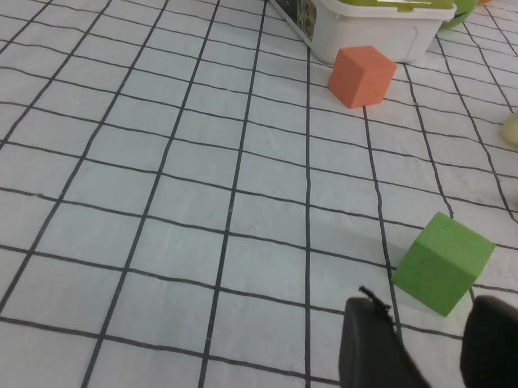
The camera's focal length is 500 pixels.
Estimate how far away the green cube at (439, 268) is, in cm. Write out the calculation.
True size ~ 4.7 cm
Edge pixels: (419, 300), (466, 227)
Apparent size = sqrt((466 - 419)**2 + (300 - 227)**2) = 87 px
Distance = focal length * true size / apparent size = 500 * 4.7 / 87 = 27.0 cm
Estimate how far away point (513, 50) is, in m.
0.601
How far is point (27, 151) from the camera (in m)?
0.325
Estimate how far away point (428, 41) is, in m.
0.478
